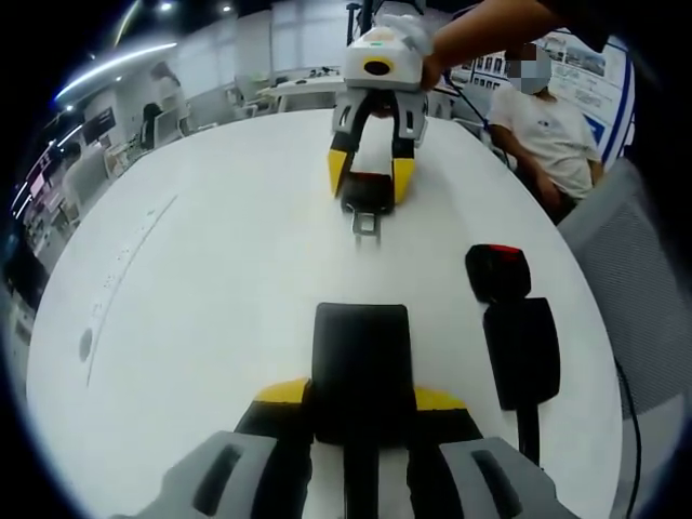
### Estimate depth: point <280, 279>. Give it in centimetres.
16.9 cm.

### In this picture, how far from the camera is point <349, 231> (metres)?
0.202 m.

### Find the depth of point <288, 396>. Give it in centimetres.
8.9 cm.

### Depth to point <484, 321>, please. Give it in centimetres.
14.4 cm.

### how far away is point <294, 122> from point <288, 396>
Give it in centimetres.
58.0 cm.

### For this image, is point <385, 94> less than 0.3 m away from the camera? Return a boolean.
True

